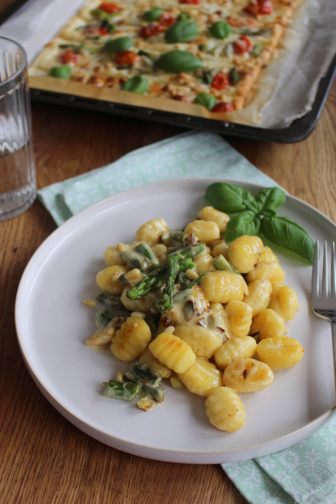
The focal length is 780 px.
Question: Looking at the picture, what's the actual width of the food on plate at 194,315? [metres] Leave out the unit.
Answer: 0.150

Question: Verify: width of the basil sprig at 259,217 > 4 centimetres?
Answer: Yes.

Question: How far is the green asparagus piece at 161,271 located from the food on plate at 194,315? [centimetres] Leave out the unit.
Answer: 5.2

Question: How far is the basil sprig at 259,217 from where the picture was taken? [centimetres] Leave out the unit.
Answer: 66.2

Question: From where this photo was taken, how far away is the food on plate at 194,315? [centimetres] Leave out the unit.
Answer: 55.0

